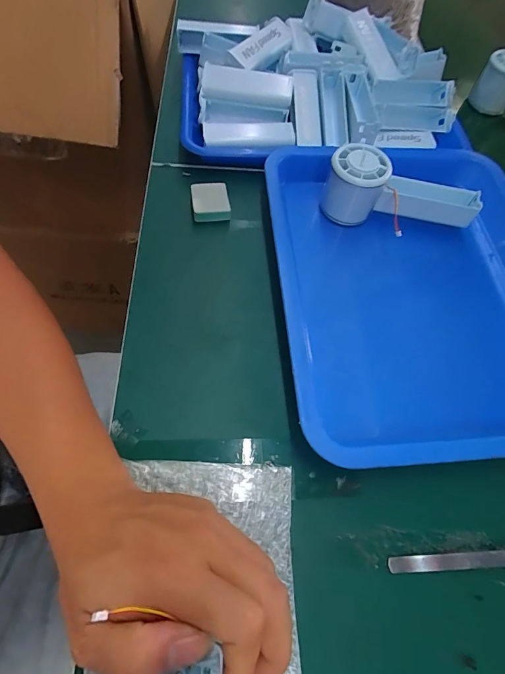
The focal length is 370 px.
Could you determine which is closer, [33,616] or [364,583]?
[364,583]

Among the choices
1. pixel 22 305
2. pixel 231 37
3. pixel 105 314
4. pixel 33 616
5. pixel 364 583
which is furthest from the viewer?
pixel 105 314

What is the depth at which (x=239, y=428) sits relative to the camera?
0.955 ft

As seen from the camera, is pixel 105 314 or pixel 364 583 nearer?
pixel 364 583

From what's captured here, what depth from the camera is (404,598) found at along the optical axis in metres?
0.247

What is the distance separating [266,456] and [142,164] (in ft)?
1.908

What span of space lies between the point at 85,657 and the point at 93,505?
6.9 centimetres

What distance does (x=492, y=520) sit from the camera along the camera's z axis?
275mm

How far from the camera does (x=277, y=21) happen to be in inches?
16.80

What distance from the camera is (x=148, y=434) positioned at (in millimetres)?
283

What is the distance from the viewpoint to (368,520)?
0.885 ft

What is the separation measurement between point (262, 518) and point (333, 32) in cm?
55.8

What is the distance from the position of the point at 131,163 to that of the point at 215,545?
656mm

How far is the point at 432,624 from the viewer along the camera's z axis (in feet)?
0.798

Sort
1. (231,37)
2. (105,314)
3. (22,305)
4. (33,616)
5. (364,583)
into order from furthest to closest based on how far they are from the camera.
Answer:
(105,314)
(231,37)
(33,616)
(22,305)
(364,583)

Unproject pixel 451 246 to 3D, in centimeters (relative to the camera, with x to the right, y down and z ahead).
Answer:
(21.7, -9.9, 40.7)

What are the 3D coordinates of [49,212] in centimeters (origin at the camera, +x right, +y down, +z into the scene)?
(-39.8, -24.5, 73.3)

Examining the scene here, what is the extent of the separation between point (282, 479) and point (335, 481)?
0.133ft

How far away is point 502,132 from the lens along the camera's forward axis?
583mm

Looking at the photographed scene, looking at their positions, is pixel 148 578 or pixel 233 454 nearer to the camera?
pixel 148 578

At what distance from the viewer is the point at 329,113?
45.9 cm

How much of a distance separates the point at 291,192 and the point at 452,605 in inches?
15.32

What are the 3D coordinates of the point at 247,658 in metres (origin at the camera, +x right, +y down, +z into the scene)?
(-0.002, 0.139, 0.162)
